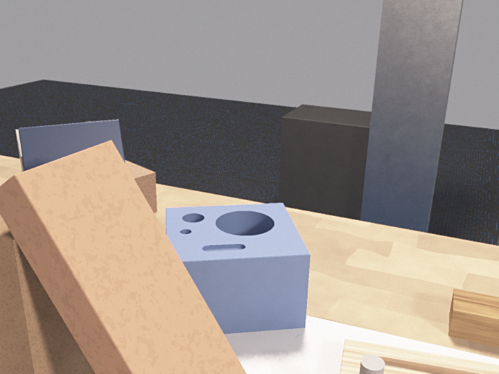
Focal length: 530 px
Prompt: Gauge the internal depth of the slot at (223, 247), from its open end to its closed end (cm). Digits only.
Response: 0.3

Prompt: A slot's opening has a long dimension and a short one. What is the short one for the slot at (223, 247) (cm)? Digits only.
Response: 0.9

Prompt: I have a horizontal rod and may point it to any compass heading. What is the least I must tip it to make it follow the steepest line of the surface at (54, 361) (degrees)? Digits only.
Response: 90

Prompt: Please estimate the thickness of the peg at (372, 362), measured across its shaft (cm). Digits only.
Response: 1.3

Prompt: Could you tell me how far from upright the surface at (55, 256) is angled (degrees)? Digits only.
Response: 0

